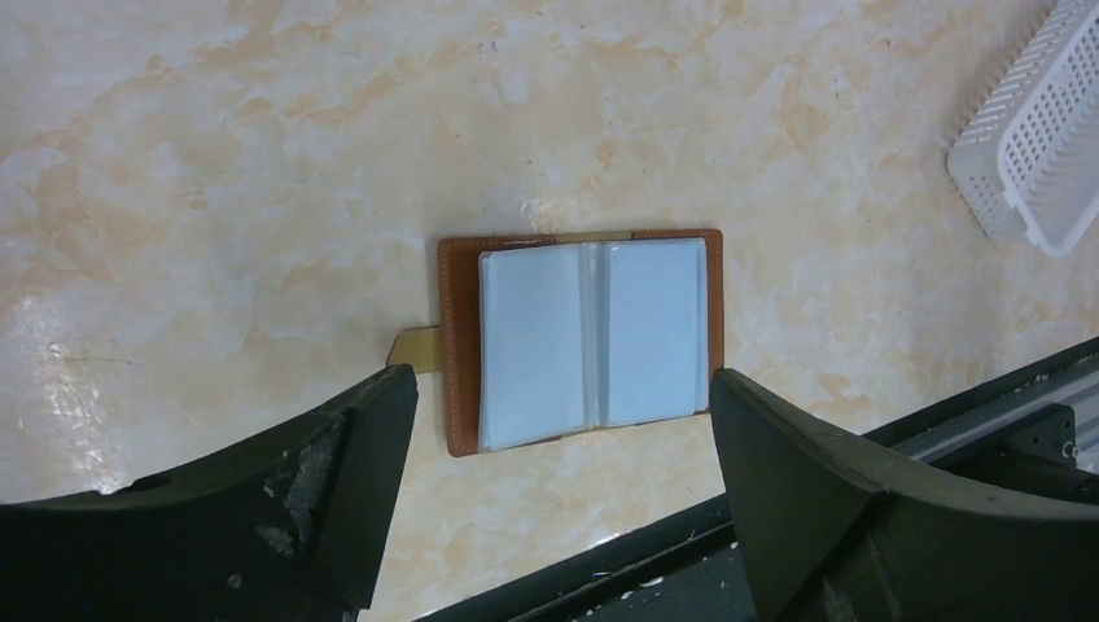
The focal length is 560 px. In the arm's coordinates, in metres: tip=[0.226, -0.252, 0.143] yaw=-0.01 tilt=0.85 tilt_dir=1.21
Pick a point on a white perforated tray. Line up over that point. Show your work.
White perforated tray: at (1024, 152)
Spot straight below the gripper: (463, 333)
Gap right in the image ≈ 0.402 m
Gap up in the image ≈ 0.113 m
Image right, in the arm's axes = (cos(yaw), sin(yaw)) = (cos(-0.01), sin(-0.01)) = (1.000, -0.010)
Image up, in the arm's axes = (-sin(yaw), cos(yaw)) = (0.010, 1.000)
Move = gap right * image right + gap up * image up = 0.402 * (1.000, -0.010) + 0.113 * (0.010, 1.000) = (0.403, 0.109) m
New position = tip + move = (0.226, -0.252) + (0.403, 0.109) = (0.629, -0.143) m
Length of the move = sqrt(0.403^2 + 0.109^2) = 0.417 m
Lined up already (within 0.02 m)? 0.417 >= 0.02, so no
